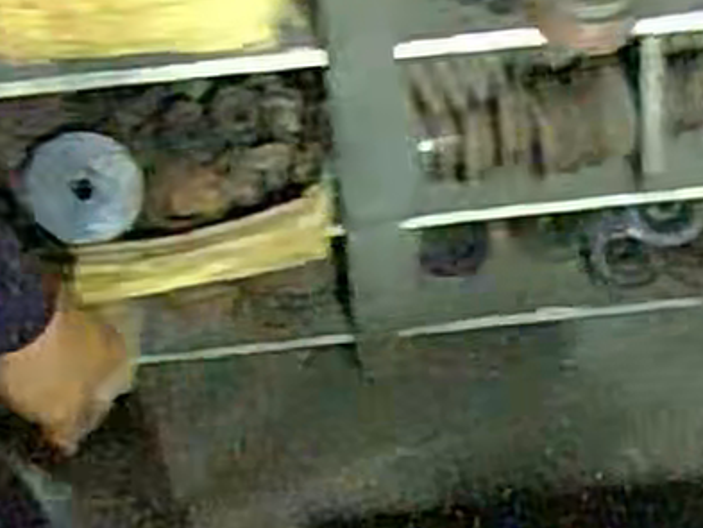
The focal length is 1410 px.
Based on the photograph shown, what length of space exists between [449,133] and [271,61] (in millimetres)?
227

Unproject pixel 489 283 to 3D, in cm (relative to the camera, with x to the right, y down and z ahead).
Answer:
(12.9, 1.8, 131.3)

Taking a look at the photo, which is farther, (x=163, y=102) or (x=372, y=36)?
(x=163, y=102)

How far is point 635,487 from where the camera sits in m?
1.410

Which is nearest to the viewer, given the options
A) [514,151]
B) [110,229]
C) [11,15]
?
[11,15]

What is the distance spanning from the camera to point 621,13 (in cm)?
82.8

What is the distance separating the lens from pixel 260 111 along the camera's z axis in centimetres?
98.6

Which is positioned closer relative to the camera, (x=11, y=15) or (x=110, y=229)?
(x=11, y=15)

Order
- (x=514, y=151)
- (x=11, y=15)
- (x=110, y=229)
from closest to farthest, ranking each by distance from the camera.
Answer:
(x=11, y=15) < (x=110, y=229) < (x=514, y=151)

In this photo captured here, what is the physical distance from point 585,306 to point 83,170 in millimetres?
533

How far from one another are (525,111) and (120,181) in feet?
0.988

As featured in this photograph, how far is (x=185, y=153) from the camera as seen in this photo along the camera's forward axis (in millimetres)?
978

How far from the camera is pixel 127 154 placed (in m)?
0.959

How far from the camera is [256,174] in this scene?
0.986 meters

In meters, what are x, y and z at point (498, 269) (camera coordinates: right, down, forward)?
(0.137, 0.005, 1.309)

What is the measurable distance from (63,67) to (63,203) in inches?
6.26

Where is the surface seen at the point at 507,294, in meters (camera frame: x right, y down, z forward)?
(0.144, 0.028, 1.300)

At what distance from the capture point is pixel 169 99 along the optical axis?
977mm

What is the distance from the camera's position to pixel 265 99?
98.5cm

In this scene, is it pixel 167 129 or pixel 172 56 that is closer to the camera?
pixel 172 56

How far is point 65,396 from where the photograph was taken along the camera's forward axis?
747 millimetres

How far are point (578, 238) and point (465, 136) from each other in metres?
0.291

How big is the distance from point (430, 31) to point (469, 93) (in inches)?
7.19
